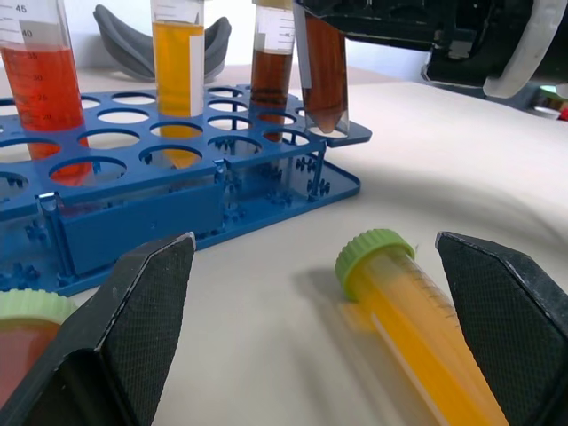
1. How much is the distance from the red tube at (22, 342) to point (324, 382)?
The distance is about 96 millimeters.
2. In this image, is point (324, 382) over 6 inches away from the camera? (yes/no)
No.
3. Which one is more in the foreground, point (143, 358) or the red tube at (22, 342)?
Point (143, 358) is closest.
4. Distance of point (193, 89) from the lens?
220 millimeters, roughly.
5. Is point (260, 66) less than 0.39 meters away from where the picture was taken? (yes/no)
Yes.
